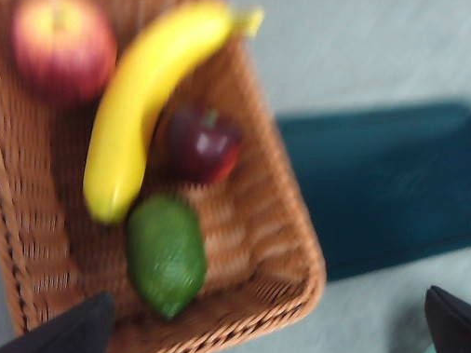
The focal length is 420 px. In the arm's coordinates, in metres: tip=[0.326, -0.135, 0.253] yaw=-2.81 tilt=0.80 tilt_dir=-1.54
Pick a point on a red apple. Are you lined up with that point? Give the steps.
Red apple: at (60, 35)
Going straight down, the gripper lands at: (200, 341)
Offset right in the picture ~ -0.109 m
Offset up in the picture ~ 0.192 m
Picture right, in the arm's axes = (cos(yaw), sin(yaw)) = (cos(-2.81), sin(-2.81)) = (-0.946, -0.326)
Picture up, in the arm's axes = (-sin(yaw), cos(yaw)) = (0.326, -0.946)
Move = offset right * picture right + offset up * picture up = -0.109 * (-0.946, -0.326) + 0.192 * (0.326, -0.946) = (0.166, -0.146) m
New position = tip + move = (0.326, -0.135) + (0.166, -0.146) = (0.492, -0.281) m
Distance to move = sqrt(0.166**2 + (-0.146)**2) = 0.221 m
Lined up (within 0.02 m)? 0.221 >= 0.02, so no
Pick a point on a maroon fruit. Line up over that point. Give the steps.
Maroon fruit: at (200, 142)
Going straight down, the gripper lands at: (200, 341)
Offset right in the picture ~ -0.010 m
Offset up in the picture ~ 0.134 m
Picture right, in the arm's axes = (cos(yaw), sin(yaw)) = (cos(-2.81), sin(-2.81)) = (-0.946, -0.326)
Picture up, in the arm's axes = (-sin(yaw), cos(yaw)) = (0.326, -0.946)
Move = offset right * picture right + offset up * picture up = -0.010 * (-0.946, -0.326) + 0.134 * (0.326, -0.946) = (0.053, -0.124) m
New position = tip + move = (0.326, -0.135) + (0.053, -0.124) = (0.379, -0.259) m
Distance to move = sqrt(0.053**2 + (-0.124)**2) = 0.135 m
Lined up to begin with (within 0.02 m)? 0.135 >= 0.02, so no
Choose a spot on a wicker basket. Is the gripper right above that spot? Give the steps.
Wicker basket: at (274, 254)
Going straight down, the gripper lands at: (200, 341)
Offset right in the picture ~ 0.057 m
Offset up in the picture ~ 0.067 m
Picture right, in the arm's axes = (cos(yaw), sin(yaw)) = (cos(-2.81), sin(-2.81)) = (-0.946, -0.326)
Picture up, in the arm's axes = (-sin(yaw), cos(yaw)) = (0.326, -0.946)
Move = offset right * picture right + offset up * picture up = 0.057 * (-0.946, -0.326) + 0.067 * (0.326, -0.946) = (-0.032, -0.082) m
New position = tip + move = (0.326, -0.135) + (-0.032, -0.082) = (0.294, -0.217) m
Distance to move = sqrt((-0.032)**2 + (-0.082)**2) = 0.088 m
Lined up (within 0.02 m)? 0.088 >= 0.02, so no
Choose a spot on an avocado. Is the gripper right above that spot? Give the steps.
Avocado: at (165, 252)
Going straight down, the gripper lands at: (200, 341)
Offset right in the picture ~ -0.027 m
Offset up in the picture ~ 0.056 m
Picture right, in the arm's axes = (cos(yaw), sin(yaw)) = (cos(-2.81), sin(-2.81)) = (-0.946, -0.326)
Picture up, in the arm's axes = (-sin(yaw), cos(yaw)) = (0.326, -0.946)
Move = offset right * picture right + offset up * picture up = -0.027 * (-0.946, -0.326) + 0.056 * (0.326, -0.946) = (0.044, -0.044) m
New position = tip + move = (0.326, -0.135) + (0.044, -0.044) = (0.370, -0.179) m
Distance to move = sqrt(0.044**2 + (-0.044)**2) = 0.062 m
Lined up (within 0.02 m)? 0.062 >= 0.02, so no
